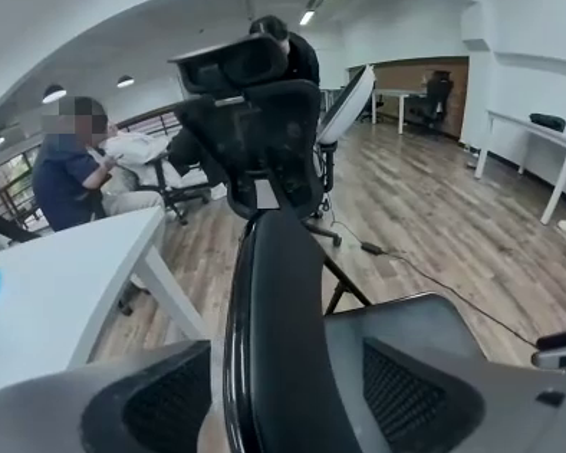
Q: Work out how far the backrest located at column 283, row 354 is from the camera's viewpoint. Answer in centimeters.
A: Somewhere near 16.5 cm.
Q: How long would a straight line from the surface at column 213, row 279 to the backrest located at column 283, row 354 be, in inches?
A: approx 49.5 in
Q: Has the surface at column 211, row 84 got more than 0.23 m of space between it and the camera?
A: yes
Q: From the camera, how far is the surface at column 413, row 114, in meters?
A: Approximately 3.613 m.
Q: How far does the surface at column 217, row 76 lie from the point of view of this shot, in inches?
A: 20.5 in from the camera.
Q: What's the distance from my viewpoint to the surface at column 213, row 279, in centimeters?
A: The camera is 131.9 cm from the surface at column 213, row 279.
